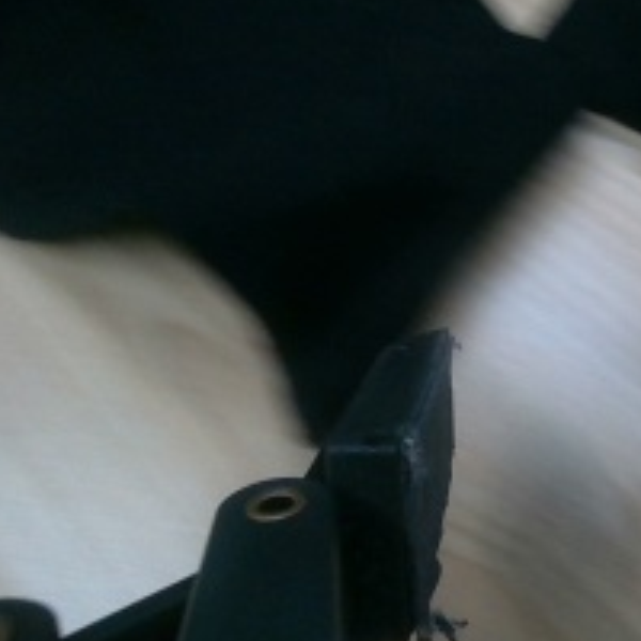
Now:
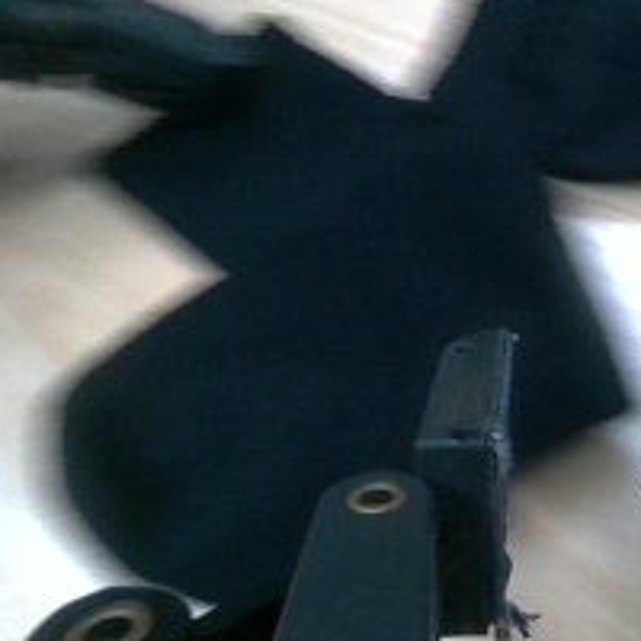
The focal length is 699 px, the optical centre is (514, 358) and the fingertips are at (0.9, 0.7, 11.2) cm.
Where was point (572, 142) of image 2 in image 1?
out of view
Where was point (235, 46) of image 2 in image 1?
out of view
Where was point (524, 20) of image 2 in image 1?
out of view
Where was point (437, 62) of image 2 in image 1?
[559, 4]
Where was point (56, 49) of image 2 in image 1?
out of view
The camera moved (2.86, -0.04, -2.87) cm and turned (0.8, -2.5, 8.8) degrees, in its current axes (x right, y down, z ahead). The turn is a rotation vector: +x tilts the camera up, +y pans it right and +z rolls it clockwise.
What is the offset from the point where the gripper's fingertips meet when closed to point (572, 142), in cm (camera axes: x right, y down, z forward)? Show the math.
In image 1: out of view, so can't triangulate
Depth ≈ 18.0 cm
Right of the camera = (x - centre x) · depth / focal length = (572 - 514) · 18.0 / 699 = 1.5 cm
Down from the camera = (y - centre y) · depth / focal length = (142 - 358) · 18.0 / 699 = -5.6 cm
Offset = (right, down, depth) - fingertips = (1.5, -5.6, 18.0) - (0.9, 0.7, 11.2) = (0.6, -6.3, 6.8) cm
Between the fingers? no
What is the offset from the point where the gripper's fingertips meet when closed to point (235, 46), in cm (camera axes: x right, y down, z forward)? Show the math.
In image 1: out of view, so can't triangulate
Depth ≈ 20.2 cm
Right of the camera = (x - centre x) · depth / focal length = (235 - 514) · 20.2 / 699 = -8.1 cm
Down from the camera = (y - centre y) · depth / focal length = (46 - 358) · 20.2 / 699 = -9.0 cm
Offset = (right, down, depth) - fingertips = (-8.1, -9.0, 20.2) - (0.9, 0.7, 11.2) = (-9.0, -9.7, 9.0) cm
Between the fingers? no
